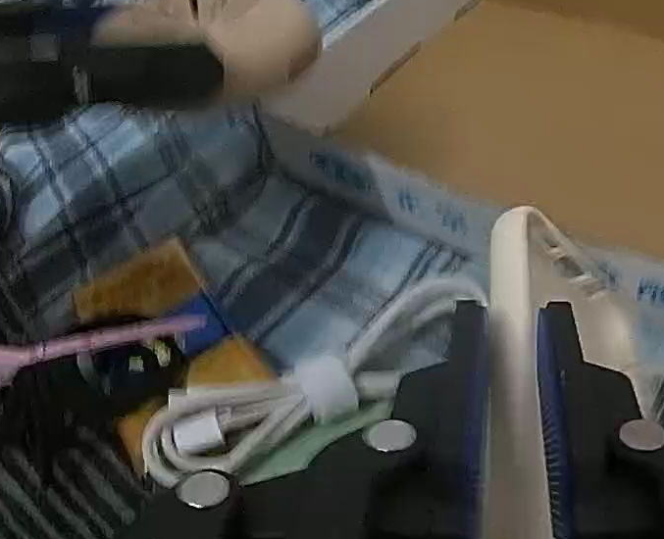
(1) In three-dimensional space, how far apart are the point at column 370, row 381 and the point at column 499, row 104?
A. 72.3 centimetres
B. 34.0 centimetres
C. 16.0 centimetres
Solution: C. 16.0 centimetres
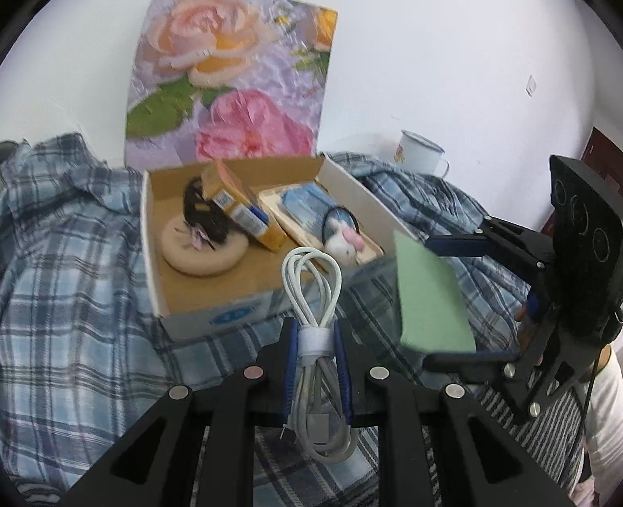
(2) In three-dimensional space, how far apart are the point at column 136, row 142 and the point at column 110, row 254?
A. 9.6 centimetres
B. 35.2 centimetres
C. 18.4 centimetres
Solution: C. 18.4 centimetres
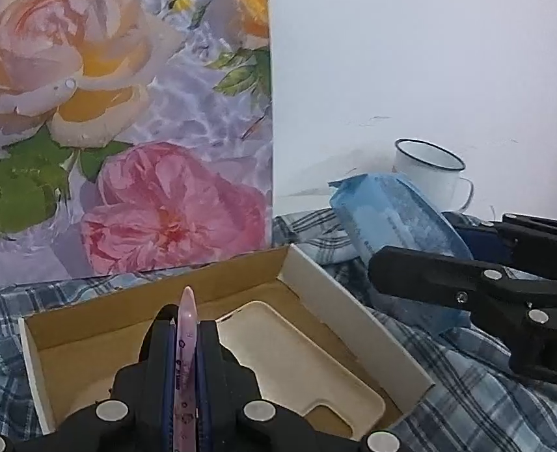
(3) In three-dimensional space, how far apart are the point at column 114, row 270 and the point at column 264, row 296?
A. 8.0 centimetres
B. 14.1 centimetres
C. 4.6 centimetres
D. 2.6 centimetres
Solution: B. 14.1 centimetres
